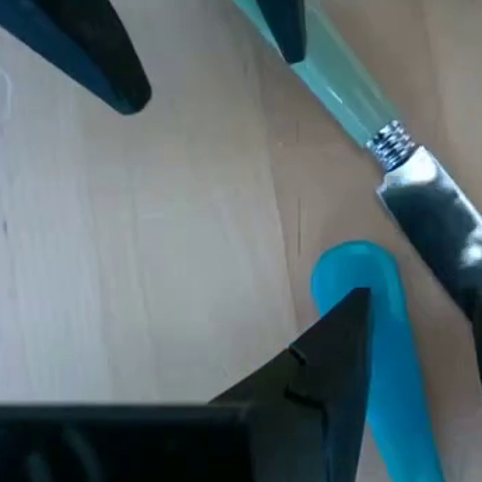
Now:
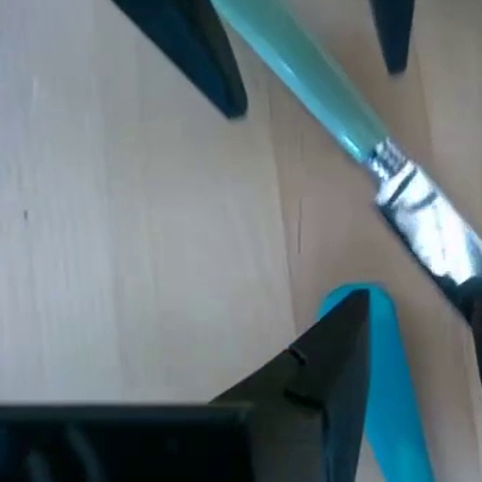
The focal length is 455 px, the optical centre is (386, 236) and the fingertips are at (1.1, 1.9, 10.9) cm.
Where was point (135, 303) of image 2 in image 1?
[122, 310]
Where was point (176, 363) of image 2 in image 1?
[170, 370]
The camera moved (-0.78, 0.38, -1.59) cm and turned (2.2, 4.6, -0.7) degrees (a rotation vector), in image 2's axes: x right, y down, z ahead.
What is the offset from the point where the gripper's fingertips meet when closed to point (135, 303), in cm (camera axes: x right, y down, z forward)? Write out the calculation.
In image 1: (122, 310)
Lens distortion: small
Corrected for the turn = (122, 310) rotated by (-2.2, -4.6, 0.7) degrees = (67, 329)
Disparity in x = 67 - 135 = -68 px
Pixels from centre = 67 - 386 = -319 px
Depth = (focal length * move right - pixels from centre * move ahead) / disparity = (455 * (-0.78) - (-319) * (-1.59)) / (-68) = (-354.9 - 507.21) / (-68) = -862.11 / (-68) = 12.7 cm
Right of the camera = (x - centre x) * depth / focal length = (135 - 386) * 12.7 / 455 = -7.0 cm
Down from the camera = (y - centre y) * depth / focal length = (303 - 236) * 12.7 / 455 = 1.9 cm
Offset = (right, down, depth) - fingertips = (-7.0, 1.9, 12.7) - (1.1, 1.9, 10.9) = (-8.1, 0.0, 1.8) cm
Would the fingertips close on that exact spot? no
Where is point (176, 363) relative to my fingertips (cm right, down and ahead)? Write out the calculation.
In image 1: (170, 370)
Lens distortion: small
Corrected for the turn = (170, 370) rotated by (-2.2, -4.6, 0.7) degrees = (118, 392)
Disparity in x = 118 - 176 = -58 px
Pixels from centre = 118 - 386 = -268 px
Depth = (focal length * move right - pixels from centre * move ahead) / disparity = (455 * (-0.78) - (-268) * (-1.59)) / (-58) = (-354.9 - 426.12) / (-58) = -781.02 / (-58) = 13.5 cm
Right of the camera = (x - centre x) * depth / focal length = (176 - 386) * 13.5 / 455 = -6.2 cm
Down from the camera = (y - centre y) * depth / focal length = (363 - 236) * 13.5 / 455 = 3.8 cm
Offset = (right, down, depth) - fingertips = (-6.2, 3.8, 13.5) - (1.1, 1.9, 10.9) = (-7.3, 1.9, 2.6) cm
Would the fingertips close on that exact spot? no
